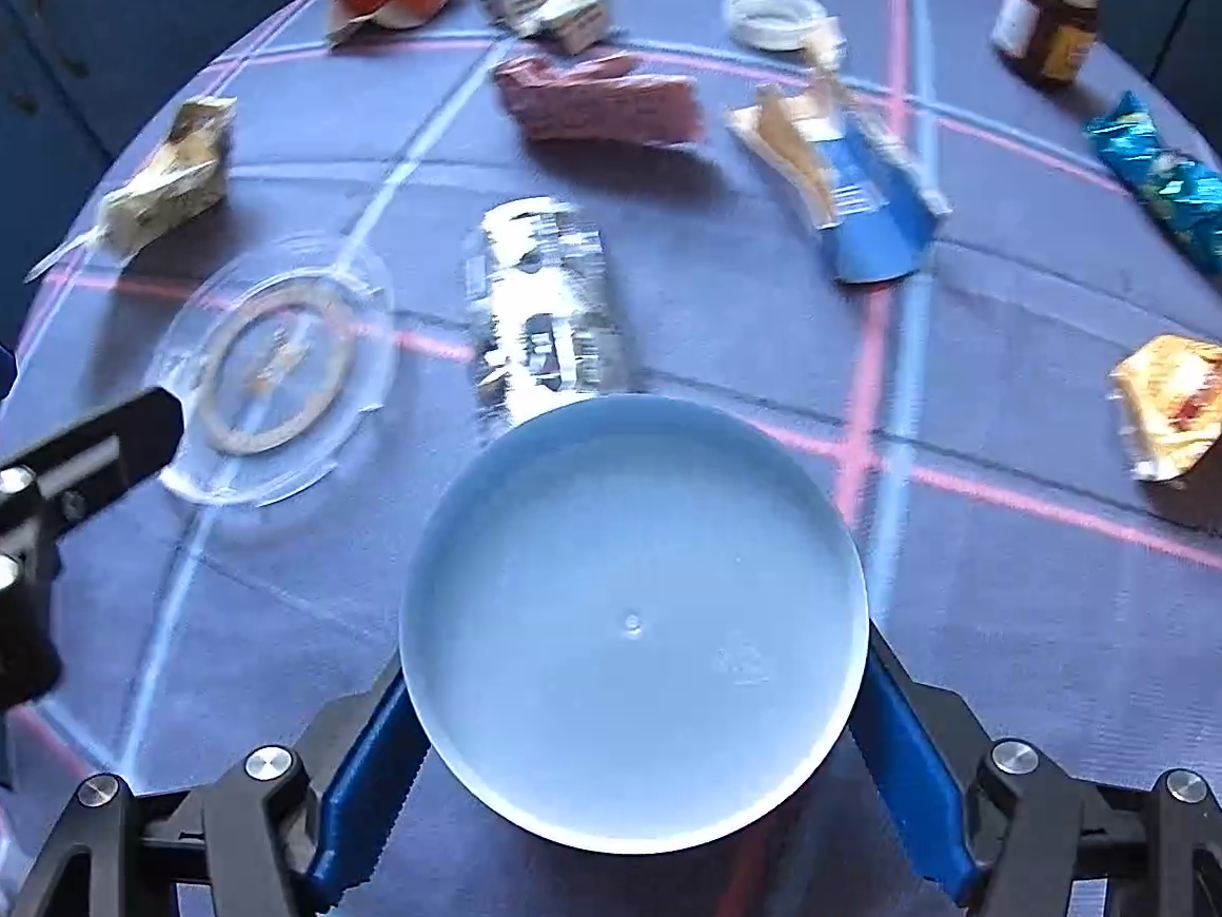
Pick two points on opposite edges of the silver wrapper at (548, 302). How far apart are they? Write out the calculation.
Physical span ≈ 3.6 cm
Endpoints: (470, 324), (609, 287)
Span in pixels = √((609 - 470)² + (324 - 287)²) = 144 px
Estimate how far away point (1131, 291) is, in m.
0.171
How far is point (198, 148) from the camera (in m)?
0.182
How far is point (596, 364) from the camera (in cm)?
14.5
